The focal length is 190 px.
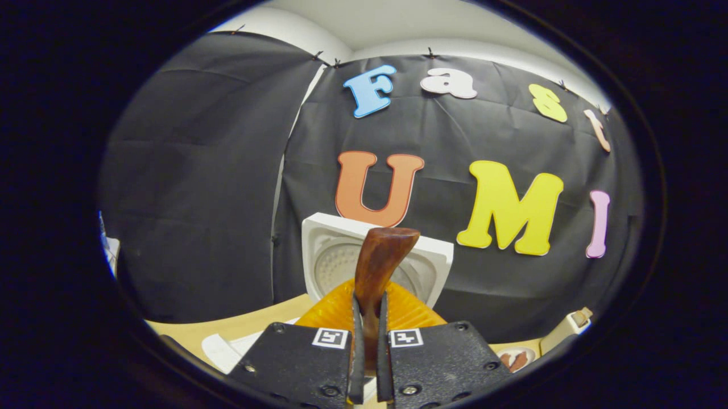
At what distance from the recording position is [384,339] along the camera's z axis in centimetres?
6.0

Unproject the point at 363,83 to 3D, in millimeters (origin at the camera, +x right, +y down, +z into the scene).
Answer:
(-13, -634, 639)

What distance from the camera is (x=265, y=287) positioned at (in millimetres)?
694

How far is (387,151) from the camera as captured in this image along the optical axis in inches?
23.01

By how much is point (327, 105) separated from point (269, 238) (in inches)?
27.78

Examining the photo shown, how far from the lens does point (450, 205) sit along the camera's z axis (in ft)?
1.63

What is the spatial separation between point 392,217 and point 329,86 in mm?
764

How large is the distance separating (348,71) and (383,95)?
12.29 inches

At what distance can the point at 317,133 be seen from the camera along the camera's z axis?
0.68 metres

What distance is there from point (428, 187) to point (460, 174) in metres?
0.11

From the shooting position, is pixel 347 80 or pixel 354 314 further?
pixel 347 80

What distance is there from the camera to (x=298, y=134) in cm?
69.8

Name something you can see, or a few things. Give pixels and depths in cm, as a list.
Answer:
- lid (330, 255): 22.8 cm

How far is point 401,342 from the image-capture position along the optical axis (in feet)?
0.18

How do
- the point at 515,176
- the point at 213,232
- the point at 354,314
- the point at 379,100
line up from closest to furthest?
1. the point at 354,314
2. the point at 515,176
3. the point at 213,232
4. the point at 379,100

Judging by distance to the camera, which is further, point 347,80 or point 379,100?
point 347,80

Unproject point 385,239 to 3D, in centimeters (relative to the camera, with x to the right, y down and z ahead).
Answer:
(1.0, 1.8, 9.4)

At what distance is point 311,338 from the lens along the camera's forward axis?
0.06m
